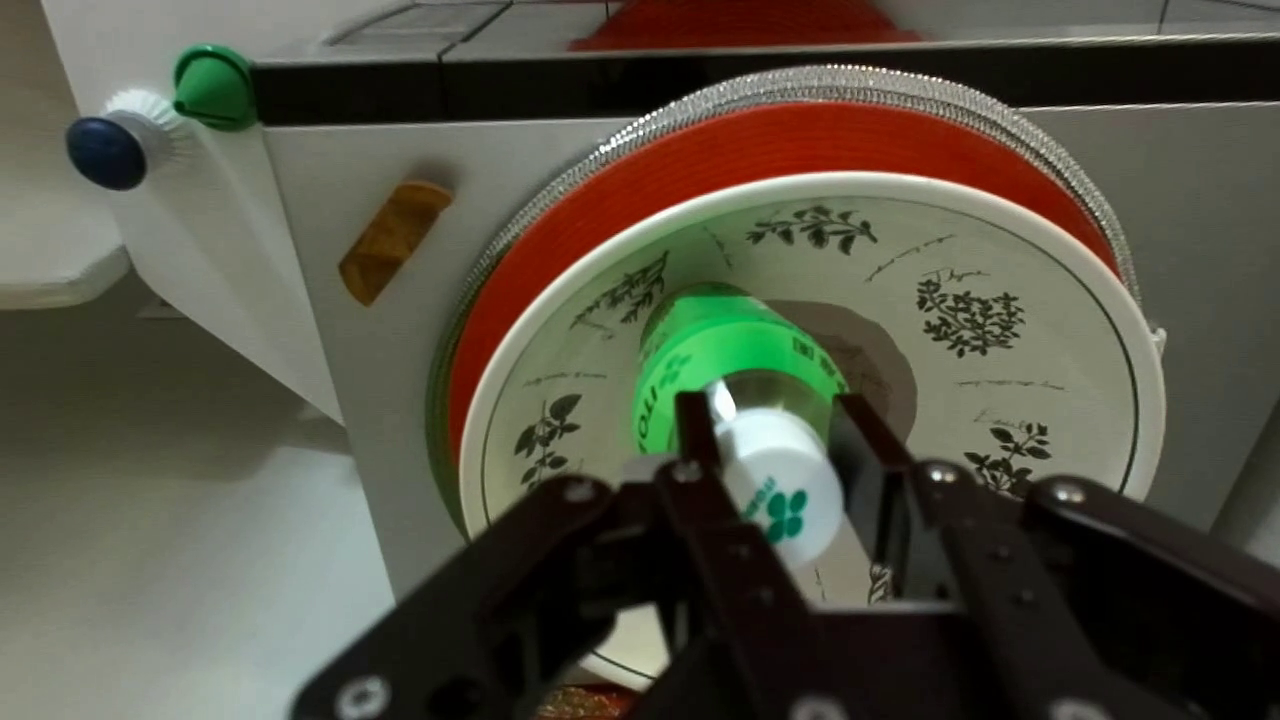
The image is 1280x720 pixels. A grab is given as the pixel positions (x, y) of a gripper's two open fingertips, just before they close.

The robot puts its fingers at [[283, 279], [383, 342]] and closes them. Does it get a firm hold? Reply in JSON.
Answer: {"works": false, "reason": "misses"}

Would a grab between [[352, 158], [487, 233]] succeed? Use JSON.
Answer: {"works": true}

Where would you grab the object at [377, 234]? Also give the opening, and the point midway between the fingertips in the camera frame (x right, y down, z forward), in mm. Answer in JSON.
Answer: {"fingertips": [[357, 198], [436, 258]], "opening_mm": 45, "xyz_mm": [-119, -64, 356]}

